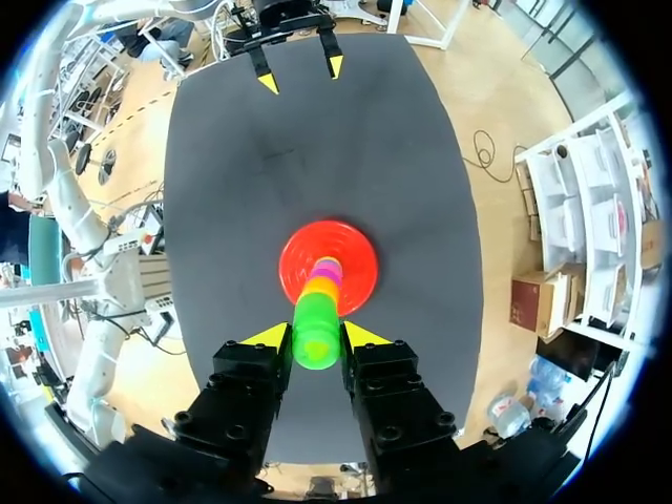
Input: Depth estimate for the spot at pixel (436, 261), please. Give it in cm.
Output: 37.7
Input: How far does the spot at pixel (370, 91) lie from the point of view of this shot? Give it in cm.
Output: 38.5
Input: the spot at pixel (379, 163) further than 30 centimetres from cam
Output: yes
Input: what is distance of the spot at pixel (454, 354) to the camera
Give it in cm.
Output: 36.9
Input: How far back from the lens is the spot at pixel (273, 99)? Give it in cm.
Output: 40.4
